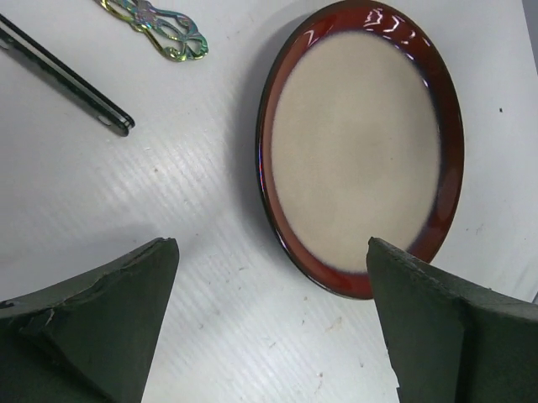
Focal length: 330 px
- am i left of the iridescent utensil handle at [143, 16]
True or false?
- false
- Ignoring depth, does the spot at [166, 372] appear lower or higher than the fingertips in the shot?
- lower
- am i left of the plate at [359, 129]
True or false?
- true
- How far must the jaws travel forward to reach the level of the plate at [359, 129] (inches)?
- 4.7 inches
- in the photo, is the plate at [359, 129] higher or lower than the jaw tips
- higher
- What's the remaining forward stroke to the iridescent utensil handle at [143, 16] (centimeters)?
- 9.4 centimeters
